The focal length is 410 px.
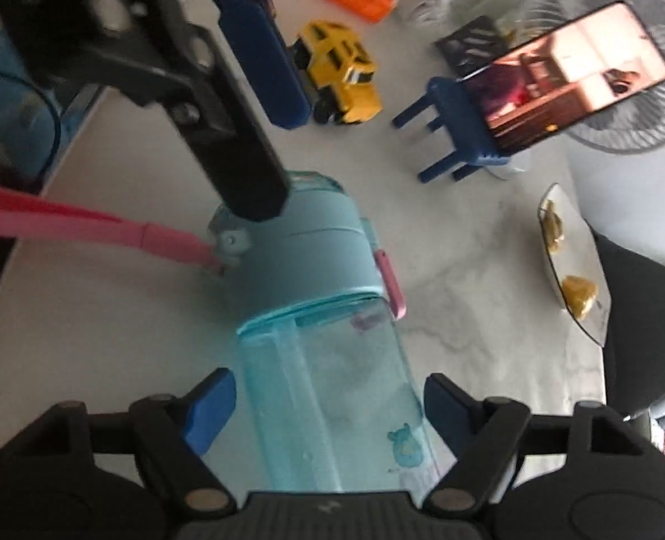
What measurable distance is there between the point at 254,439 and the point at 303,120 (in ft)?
0.45

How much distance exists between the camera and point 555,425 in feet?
0.26

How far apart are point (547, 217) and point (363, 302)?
310mm

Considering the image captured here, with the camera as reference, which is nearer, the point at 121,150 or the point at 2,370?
the point at 2,370

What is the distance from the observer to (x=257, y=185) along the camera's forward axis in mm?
107

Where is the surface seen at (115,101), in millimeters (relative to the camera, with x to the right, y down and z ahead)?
(-110, -87, 180)

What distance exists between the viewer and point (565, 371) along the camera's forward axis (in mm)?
358

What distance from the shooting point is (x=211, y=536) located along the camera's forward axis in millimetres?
47

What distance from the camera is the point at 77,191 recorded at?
157 millimetres

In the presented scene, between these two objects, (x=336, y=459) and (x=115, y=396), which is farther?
(x=115, y=396)

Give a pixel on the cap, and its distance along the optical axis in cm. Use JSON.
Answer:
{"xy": [310, 247], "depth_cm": 13.1}

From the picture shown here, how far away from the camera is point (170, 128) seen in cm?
19.5

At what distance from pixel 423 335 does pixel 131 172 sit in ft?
0.64

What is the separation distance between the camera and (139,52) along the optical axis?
68 millimetres

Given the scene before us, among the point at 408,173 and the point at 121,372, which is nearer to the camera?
the point at 121,372

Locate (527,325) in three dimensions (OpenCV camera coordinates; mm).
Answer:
(173, 49, 339)

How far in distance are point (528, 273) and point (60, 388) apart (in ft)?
1.24

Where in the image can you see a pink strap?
[74, 219]

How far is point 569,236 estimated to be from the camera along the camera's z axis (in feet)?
1.42
